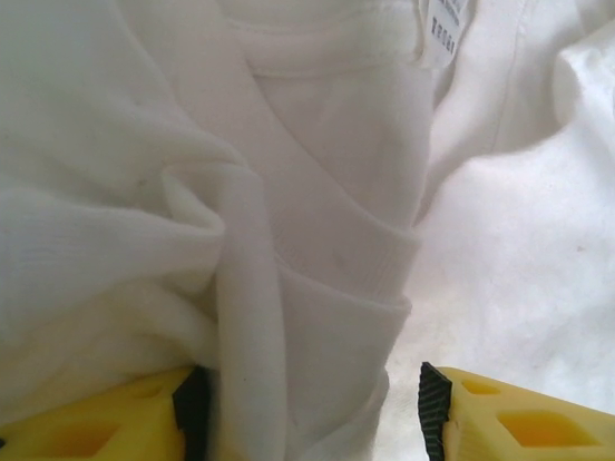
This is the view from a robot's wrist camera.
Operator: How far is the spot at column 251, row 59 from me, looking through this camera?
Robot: 9.6 cm
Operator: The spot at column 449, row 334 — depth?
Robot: 13.3 cm
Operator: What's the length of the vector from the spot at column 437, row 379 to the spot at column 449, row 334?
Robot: 5.4 cm
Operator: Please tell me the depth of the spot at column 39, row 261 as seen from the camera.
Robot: 6.9 cm
